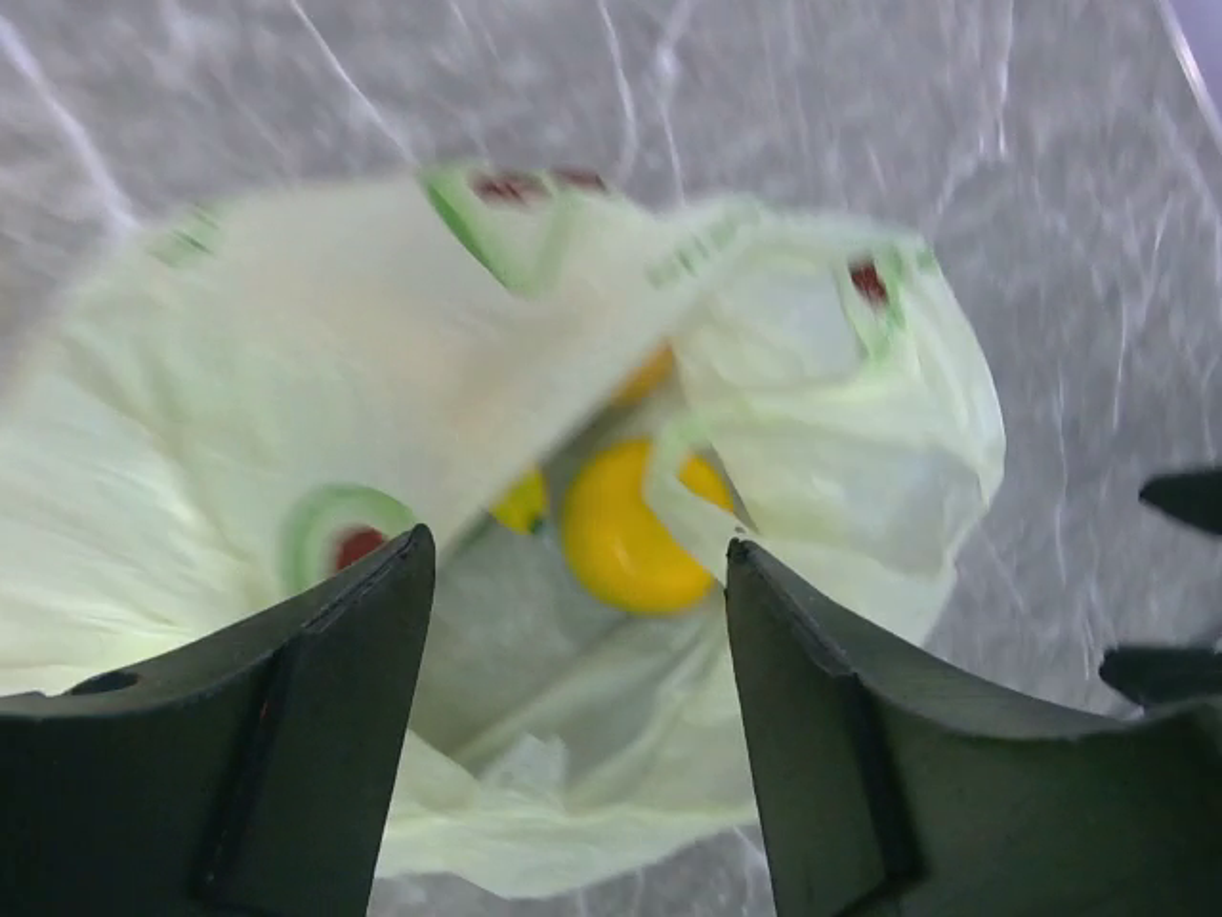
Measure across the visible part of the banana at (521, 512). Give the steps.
Physical span ≈ 2.0 cm
Edges: (506, 527), (546, 488)
Span in the image = sqrt((546 - 506)^2 + (527 - 488)^2) = 56 px
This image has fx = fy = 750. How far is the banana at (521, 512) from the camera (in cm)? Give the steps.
Depth = focal length * physical span / span in the image = 750 * 2.0 / 56 = 26.8 cm
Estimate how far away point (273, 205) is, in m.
0.212
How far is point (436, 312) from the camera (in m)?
0.200
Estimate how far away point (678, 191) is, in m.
0.377
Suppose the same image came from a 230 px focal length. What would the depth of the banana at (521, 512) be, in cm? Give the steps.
Depth = focal length * physical span / span in the image = 230 * 2.0 / 56 = 8.2 cm
